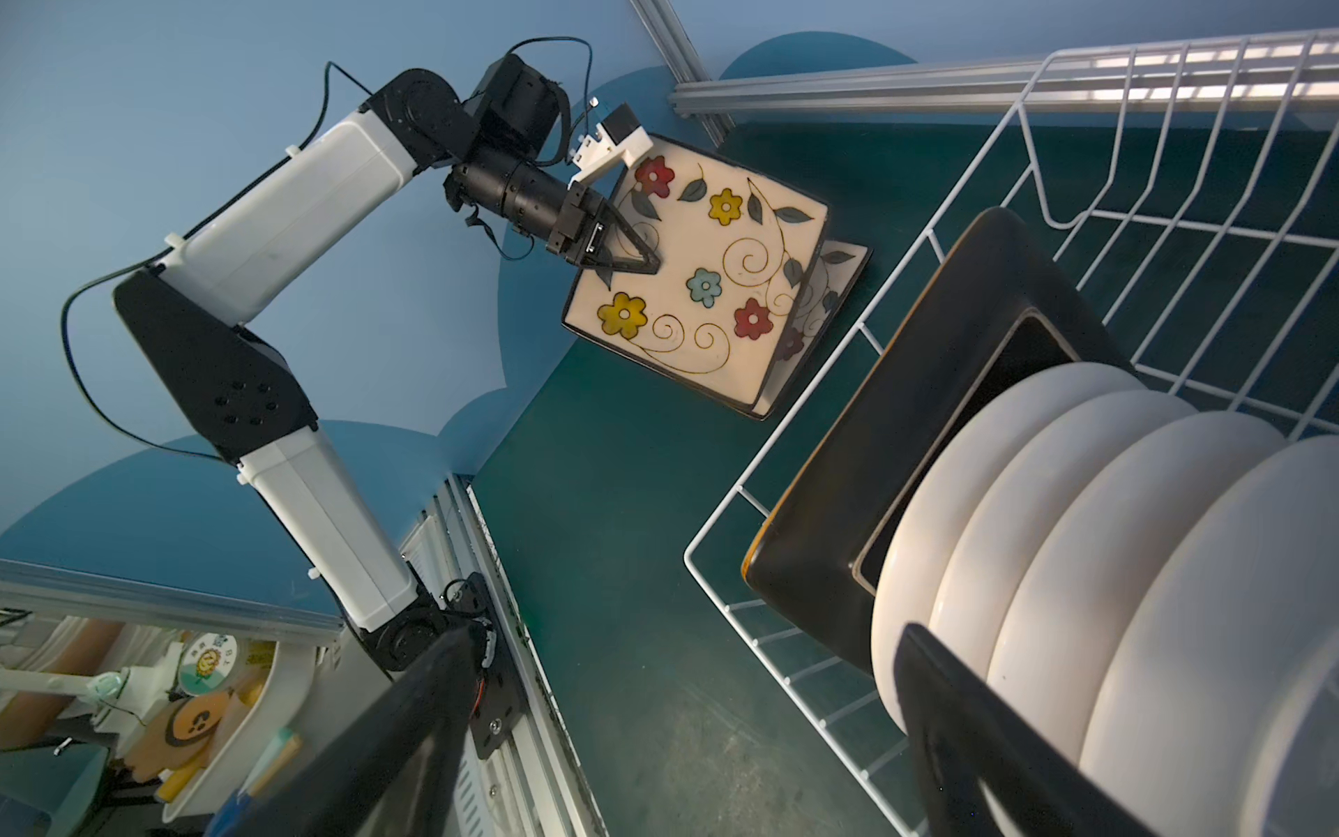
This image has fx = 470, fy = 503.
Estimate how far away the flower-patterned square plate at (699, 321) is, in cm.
43.8
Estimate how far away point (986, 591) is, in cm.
17.6
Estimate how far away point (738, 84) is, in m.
0.676
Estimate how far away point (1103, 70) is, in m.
0.339
